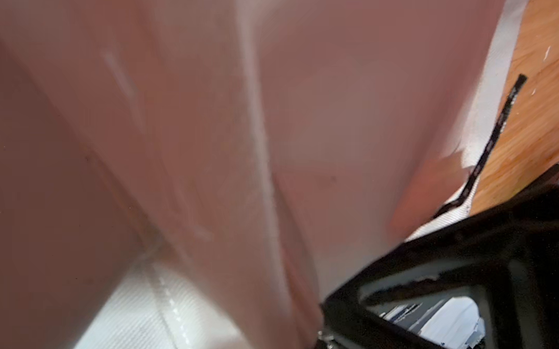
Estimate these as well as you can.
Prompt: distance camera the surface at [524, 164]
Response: 369 millimeters

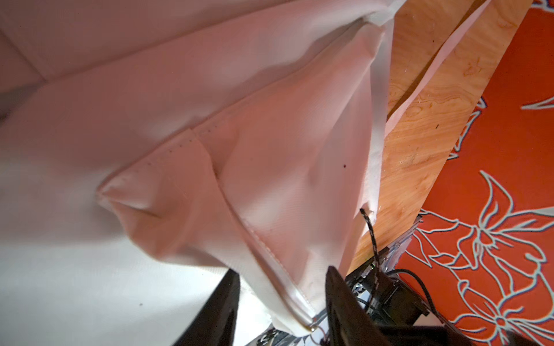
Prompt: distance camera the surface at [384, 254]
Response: 560 millimeters

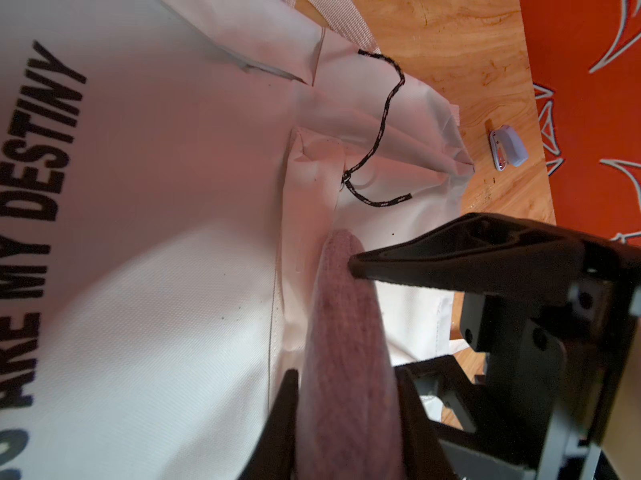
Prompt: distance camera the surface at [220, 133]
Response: 172 millimeters

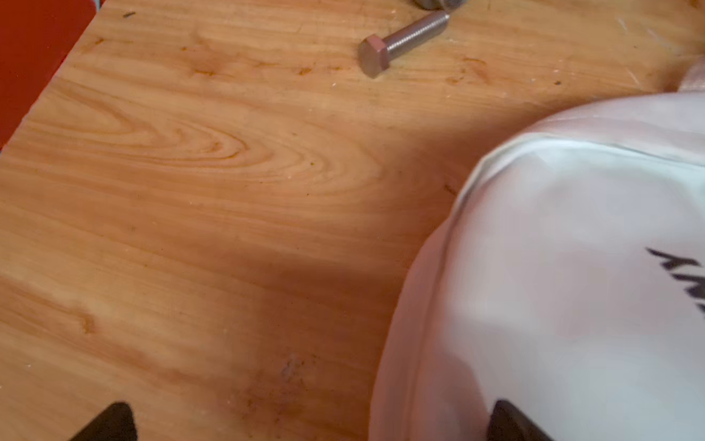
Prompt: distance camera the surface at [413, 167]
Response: 217 millimeters

